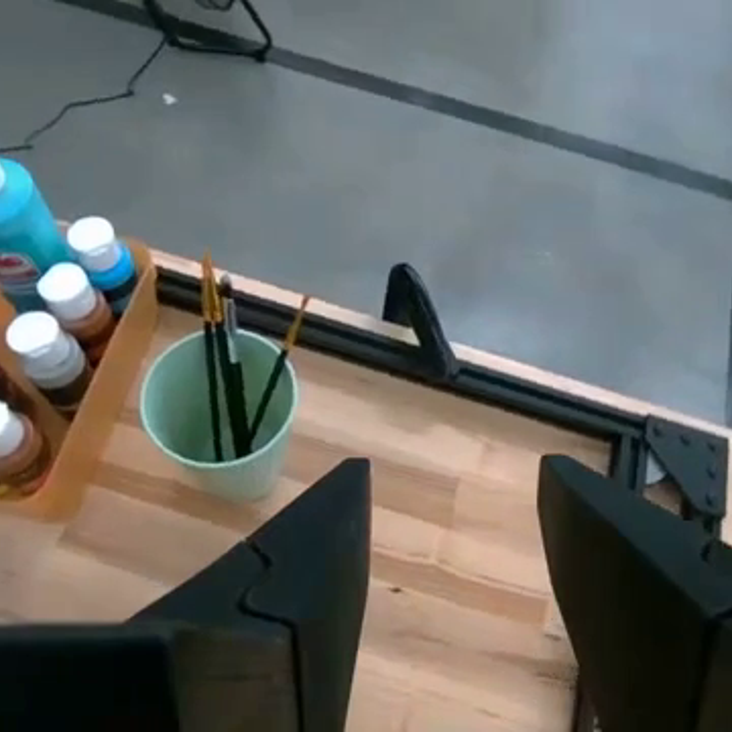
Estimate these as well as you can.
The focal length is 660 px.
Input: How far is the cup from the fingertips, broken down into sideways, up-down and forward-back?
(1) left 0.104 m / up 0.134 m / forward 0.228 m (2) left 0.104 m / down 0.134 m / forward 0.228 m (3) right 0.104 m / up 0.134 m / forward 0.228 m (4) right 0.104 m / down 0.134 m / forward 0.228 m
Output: (2)
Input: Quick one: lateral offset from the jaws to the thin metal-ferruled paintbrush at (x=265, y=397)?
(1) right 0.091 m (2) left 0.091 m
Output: (2)
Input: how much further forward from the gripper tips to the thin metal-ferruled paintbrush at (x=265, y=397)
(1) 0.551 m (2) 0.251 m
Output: (2)
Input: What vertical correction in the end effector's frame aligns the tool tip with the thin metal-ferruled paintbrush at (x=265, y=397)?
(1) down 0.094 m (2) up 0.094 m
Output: (1)
